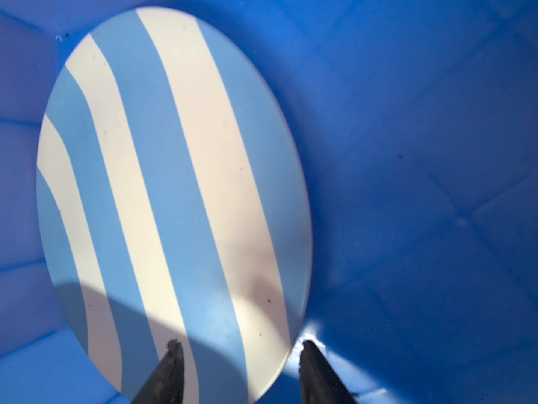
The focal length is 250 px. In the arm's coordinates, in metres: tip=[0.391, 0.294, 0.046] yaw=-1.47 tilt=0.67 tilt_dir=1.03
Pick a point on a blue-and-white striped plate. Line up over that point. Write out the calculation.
Blue-and-white striped plate: pixel (175, 227)
Where the gripper would land: (258, 335)
Error right in the image ≈ -0.046 m
Error up in the image ≈ 0.041 m
Image right, in the arm's axes = (cos(yaw), sin(yaw)) = (cos(-1.47), sin(-1.47)) = (0.101, -0.995)
Image up, in the arm's axes = (-sin(yaw), cos(yaw)) = (0.995, 0.101)
Move = error right * image right + error up * image up = -0.046 * (0.101, -0.995) + 0.041 * (0.995, 0.101) = (0.036, 0.050) m
Goal = tip + move = (0.391, 0.294) + (0.036, 0.050) = (0.427, 0.344) m
Length of the move = sqrt(0.036^2 + 0.050^2) = 0.062 m
Lined up before the move (within 0.02 m)? 0.062 >= 0.02, so no
